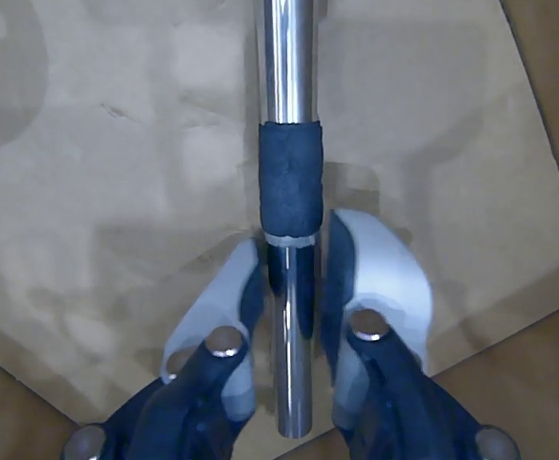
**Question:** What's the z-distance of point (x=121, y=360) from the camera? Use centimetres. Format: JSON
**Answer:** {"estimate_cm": 15.3}

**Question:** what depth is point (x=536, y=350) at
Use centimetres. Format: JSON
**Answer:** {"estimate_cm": 13.9}

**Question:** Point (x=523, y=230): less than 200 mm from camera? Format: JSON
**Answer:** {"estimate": true}

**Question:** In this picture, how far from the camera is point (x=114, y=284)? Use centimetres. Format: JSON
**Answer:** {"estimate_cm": 13.8}

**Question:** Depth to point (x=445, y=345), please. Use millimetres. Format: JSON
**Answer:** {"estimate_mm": 156}

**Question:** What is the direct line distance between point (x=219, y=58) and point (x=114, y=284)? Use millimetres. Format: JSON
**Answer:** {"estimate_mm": 84}

